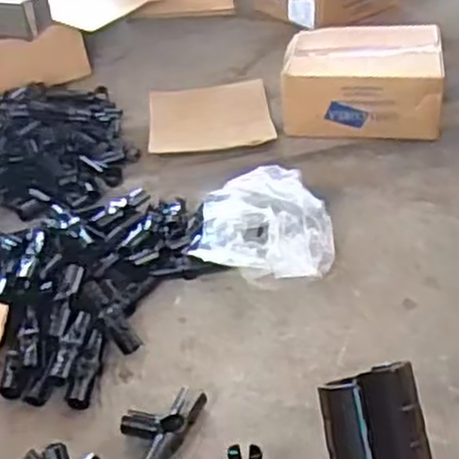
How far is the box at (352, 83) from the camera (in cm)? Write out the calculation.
Opposite edges: (280, 82), (444, 82)
Real size ≈ 35.8 cm
Size in the image = 444 - 280 = 164 px
Focal length ≈ 780 px
Depth = focal length * real size / size in the image = 780 * 35.8 / 164 = 170.3 cm
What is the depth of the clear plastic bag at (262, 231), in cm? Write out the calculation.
Opposite edges: (188, 251), (336, 251)
Real size ≈ 24.8 cm
Size in the image = 336 - 188 = 148 px
Depth = focal length * real size / size in the image = 780 * 24.8 / 148 = 130.7 cm
